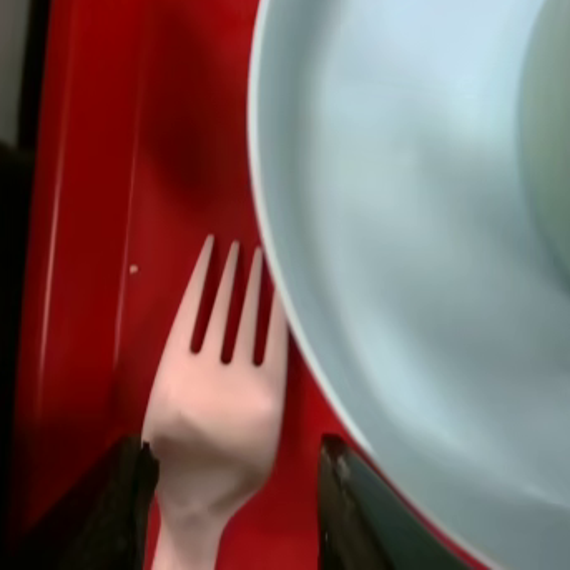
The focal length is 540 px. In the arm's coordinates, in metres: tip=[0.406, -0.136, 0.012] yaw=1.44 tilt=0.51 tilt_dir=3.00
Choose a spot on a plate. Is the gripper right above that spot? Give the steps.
Plate: pixel (564, 444)
Going straight down, the gripper lands at: (228, 449)
Error right in the picture ≈ 0.070 m
Error up in the picture ≈ -0.001 m
Picture right, in the arm's axes = (cos(yaw), sin(yaw)) = (cos(1.44), sin(1.44)) = (0.130, 0.991)
Picture up, in the arm's axes = (-sin(yaw), cos(yaw)) = (-0.991, 0.130)
Move = error right × picture right + error up × picture up = 0.070 × (0.130, 0.991) + (-0.001) × (-0.991, 0.130) = (0.010, 0.069) m
Goal = tip + move = (0.406, -0.136) + (0.010, 0.069) = (0.416, -0.067) m
Distance to move = √(0.010² + 0.069²) = 0.070 m
Lined up (within 0.02 m)? 0.070 ≥ 0.02, so no
